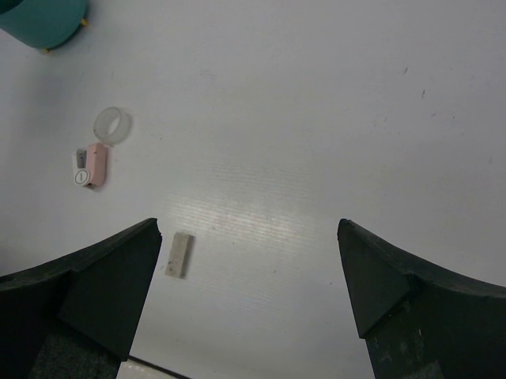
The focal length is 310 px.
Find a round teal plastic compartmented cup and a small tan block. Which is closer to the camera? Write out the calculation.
Round teal plastic compartmented cup: at (43, 24), depth: about 48.2 cm
Small tan block: at (183, 241), depth: about 38.1 cm
Depths: 38.1 < 48.2
Closer: small tan block
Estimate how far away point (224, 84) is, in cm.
43.2
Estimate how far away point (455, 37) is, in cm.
35.8
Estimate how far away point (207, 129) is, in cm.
42.1
